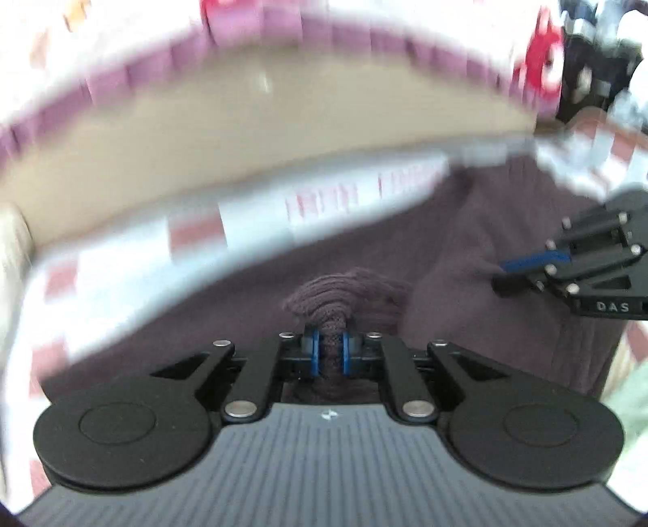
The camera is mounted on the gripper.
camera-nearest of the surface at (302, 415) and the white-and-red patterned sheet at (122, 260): The surface at (302, 415).
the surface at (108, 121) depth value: 242 millimeters.
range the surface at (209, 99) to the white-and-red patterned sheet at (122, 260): 211 millimeters.
